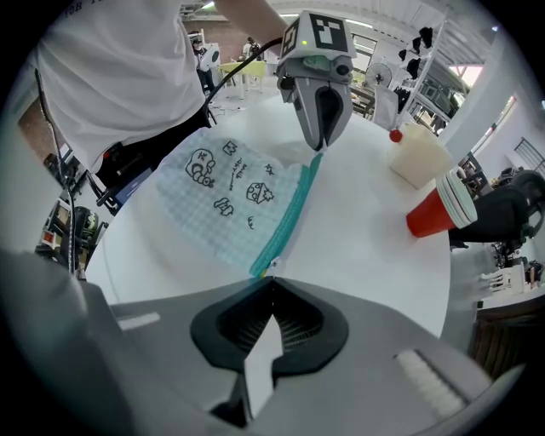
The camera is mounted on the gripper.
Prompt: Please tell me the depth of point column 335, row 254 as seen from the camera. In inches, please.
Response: 5.3in

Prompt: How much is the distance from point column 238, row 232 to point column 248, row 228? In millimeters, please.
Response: 10mm

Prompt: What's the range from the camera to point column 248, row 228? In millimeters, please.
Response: 128mm

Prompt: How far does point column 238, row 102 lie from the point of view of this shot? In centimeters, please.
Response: 201.7cm

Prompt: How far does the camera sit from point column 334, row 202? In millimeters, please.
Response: 166mm

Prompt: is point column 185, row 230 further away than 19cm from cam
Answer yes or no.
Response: no

